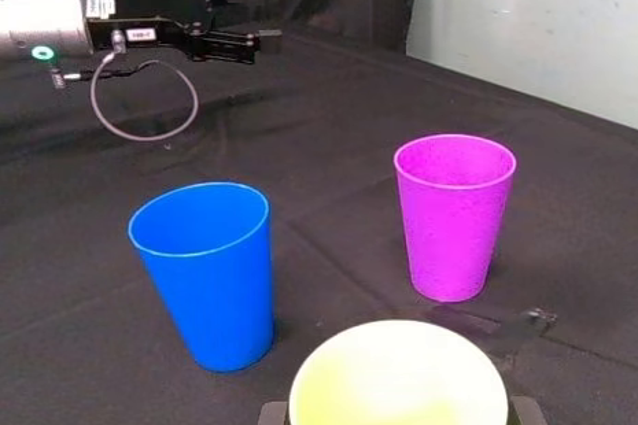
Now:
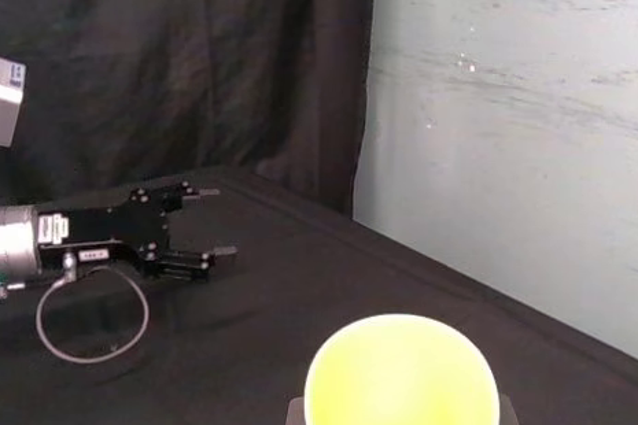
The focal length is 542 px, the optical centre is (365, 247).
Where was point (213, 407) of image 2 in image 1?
[262, 187]
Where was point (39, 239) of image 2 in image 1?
[87, 14]
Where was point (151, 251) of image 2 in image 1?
[196, 28]
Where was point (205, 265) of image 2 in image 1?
[250, 43]
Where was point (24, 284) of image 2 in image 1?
[79, 74]
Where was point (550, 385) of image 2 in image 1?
[610, 171]
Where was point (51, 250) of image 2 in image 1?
[99, 24]
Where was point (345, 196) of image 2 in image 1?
[398, 50]
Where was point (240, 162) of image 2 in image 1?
[291, 16]
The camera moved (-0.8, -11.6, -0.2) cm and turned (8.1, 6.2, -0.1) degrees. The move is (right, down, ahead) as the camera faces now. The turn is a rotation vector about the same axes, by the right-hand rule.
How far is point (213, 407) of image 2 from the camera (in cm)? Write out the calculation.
Same point in image 1: (262, 187)
Lens distortion: small
With the camera's turn undone = (262, 187) rotated by (-8.1, -6.2, 0.1) degrees = (200, 263)
Shift in y = 263 − 407 = -144 px
Pixels from centre = 263 − 247 = 16 px
Depth = (focal length × move down − pixels from centre × move ahead) ÷ shift = (542 × (-11.6) − 16 × (-0.2)) ÷ (-144) = (-6287.2 − (-3.2)) ÷ (-144) = -6284 ÷ (-144) = 43.6 cm
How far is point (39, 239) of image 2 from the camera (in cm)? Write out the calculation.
Same point in image 1: (87, 14)
Lens distortion: small
With the camera's turn undone = (87, 14) rotated by (-8.1, -6.2, 0.1) degrees = (25, 88)
Shift in y = 88 − 239 = -151 px
Pixels from centre = 88 − 247 = -159 px
Depth = (focal length × move down − pixels from centre × move ahead) ÷ shift = (542 × (-11.6) − (-159) × (-0.2)) ÷ (-151) = (-6287.2 − 31.8) ÷ (-151) = -6319 ÷ (-151) = 41.8 cm
